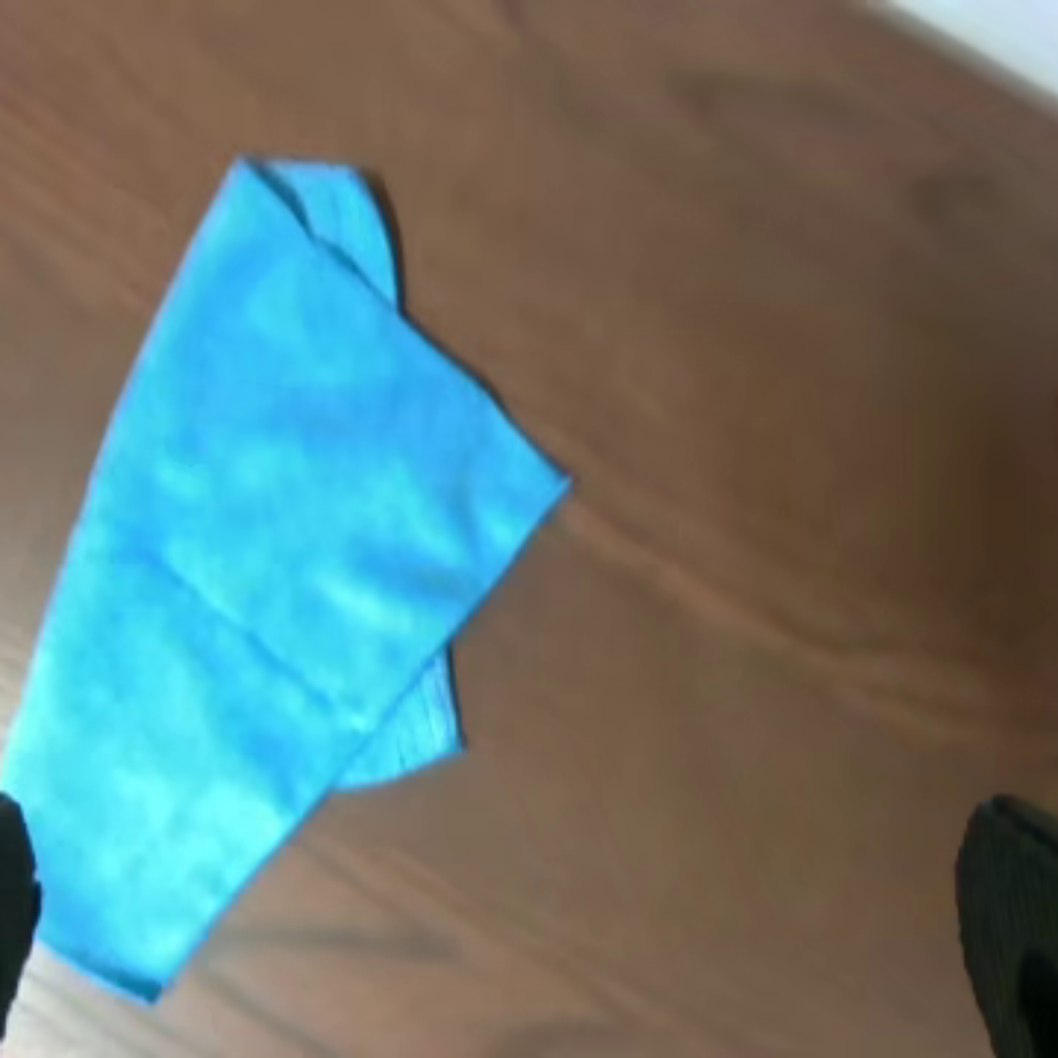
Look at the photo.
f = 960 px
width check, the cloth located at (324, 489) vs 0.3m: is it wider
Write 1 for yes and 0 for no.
0
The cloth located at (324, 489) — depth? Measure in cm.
42.9cm
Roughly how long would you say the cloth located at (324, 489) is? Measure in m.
0.315m
